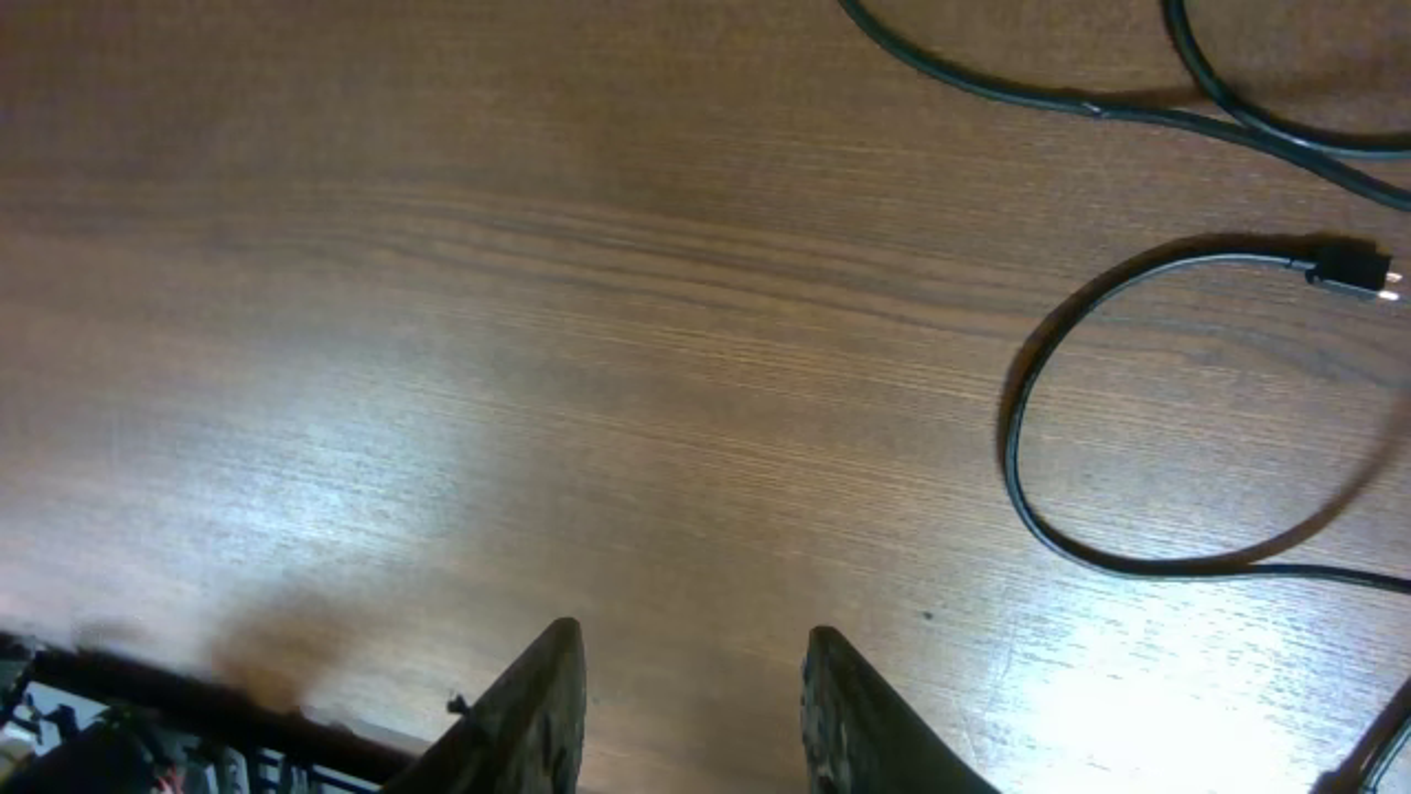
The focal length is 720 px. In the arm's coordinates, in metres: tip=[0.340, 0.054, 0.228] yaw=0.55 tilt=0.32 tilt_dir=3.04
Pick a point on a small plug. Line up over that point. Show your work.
Small plug: pixel (1350, 267)
Going straight down, the gripper lands at: (841, 354)
Error right in the image ≈ 0.178 m
Error up in the image ≈ 0.042 m
Image right, in the arm's axes = (cos(yaw), sin(yaw)) = (cos(0.55), sin(0.55)) = (0.853, 0.523)
Image up, in the arm's axes = (-sin(yaw), cos(yaw)) = (-0.523, 0.853)
Move = error right · image right + error up · image up = 0.178 · (0.853, 0.523) + 0.042 · (-0.523, 0.853) = (0.130, 0.129) m
New position = tip + move = (0.340, 0.054) + (0.130, 0.129) = (0.470, 0.183) m
Length of the move = √(0.130² + 0.129²) = 0.183 m
Lined up before the move (within 0.02 m)? 0.183 ≥ 0.02, so no
